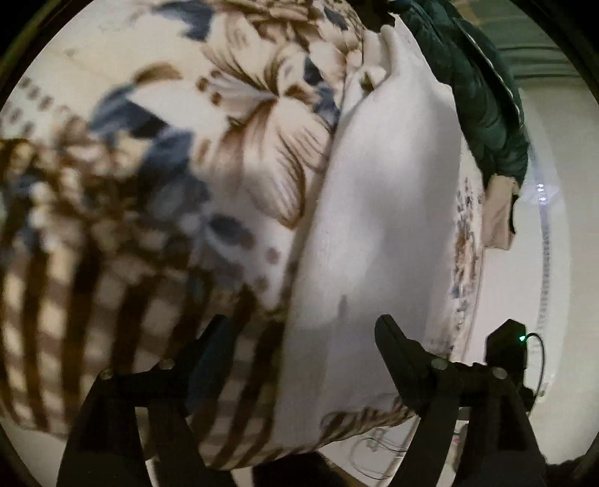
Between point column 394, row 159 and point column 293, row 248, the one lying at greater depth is point column 394, row 159.
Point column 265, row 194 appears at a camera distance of 13.4 cm.
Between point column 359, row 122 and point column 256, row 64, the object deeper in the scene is point column 359, row 122.
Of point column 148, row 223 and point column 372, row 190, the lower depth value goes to point column 148, row 223.
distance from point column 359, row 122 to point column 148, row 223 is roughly 17.4 cm
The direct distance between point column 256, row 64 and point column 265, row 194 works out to 9.9 cm.
